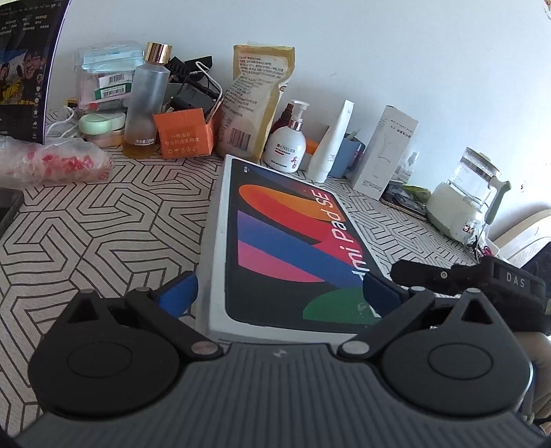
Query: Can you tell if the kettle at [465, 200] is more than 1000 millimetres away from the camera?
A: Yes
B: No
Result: B: No
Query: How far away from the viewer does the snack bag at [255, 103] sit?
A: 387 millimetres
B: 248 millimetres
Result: A: 387 millimetres
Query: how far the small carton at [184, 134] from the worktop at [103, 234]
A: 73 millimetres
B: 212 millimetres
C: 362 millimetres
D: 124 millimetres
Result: B: 212 millimetres
